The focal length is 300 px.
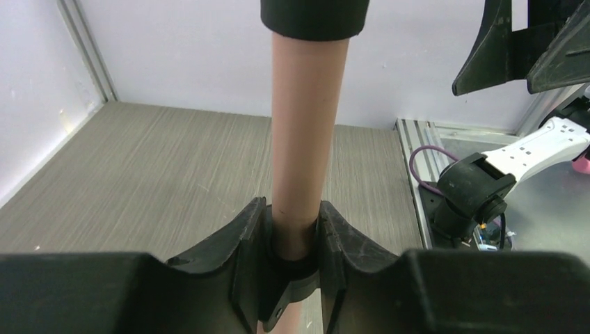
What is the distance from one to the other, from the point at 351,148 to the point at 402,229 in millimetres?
215

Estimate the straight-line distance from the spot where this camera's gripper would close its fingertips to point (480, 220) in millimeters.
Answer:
378

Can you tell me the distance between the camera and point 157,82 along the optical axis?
71.0 cm

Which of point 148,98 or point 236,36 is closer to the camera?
point 236,36

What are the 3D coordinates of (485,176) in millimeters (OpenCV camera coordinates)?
(263, 10, 411)

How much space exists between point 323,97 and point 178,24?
2.125ft

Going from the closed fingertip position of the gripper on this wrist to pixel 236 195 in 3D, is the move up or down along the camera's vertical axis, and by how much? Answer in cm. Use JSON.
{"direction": "down", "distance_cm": 3.0}

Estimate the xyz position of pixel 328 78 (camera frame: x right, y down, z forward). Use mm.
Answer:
(9, -24, 79)

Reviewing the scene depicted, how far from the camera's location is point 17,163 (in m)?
0.54

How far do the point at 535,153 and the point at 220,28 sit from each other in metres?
0.59

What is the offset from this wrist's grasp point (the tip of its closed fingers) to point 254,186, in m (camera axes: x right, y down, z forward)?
(-0.071, 0.014, 0.410)

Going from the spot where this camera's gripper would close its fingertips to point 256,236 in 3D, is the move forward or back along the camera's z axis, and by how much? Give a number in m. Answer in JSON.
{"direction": "back", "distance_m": 0.043}

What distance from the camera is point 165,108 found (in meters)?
0.71

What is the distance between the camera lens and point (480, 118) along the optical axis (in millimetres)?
713

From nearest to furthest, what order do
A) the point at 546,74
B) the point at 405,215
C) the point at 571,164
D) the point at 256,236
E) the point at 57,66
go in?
1. the point at 256,236
2. the point at 546,74
3. the point at 405,215
4. the point at 57,66
5. the point at 571,164

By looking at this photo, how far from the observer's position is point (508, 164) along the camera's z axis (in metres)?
0.42

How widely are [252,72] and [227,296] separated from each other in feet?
2.15

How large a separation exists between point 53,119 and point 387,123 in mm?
729

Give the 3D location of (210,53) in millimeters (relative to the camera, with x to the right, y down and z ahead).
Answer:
(-182, -249, 649)

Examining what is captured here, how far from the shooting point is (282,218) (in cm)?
11.5

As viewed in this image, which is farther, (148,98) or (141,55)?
(148,98)

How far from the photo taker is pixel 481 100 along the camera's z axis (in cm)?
68.1

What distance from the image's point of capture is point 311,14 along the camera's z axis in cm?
6.8

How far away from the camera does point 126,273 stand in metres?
0.03

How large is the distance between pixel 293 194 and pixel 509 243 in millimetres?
548

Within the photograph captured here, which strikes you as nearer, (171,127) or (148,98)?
(171,127)

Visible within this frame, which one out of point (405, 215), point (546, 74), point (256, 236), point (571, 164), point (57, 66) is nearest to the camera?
point (256, 236)
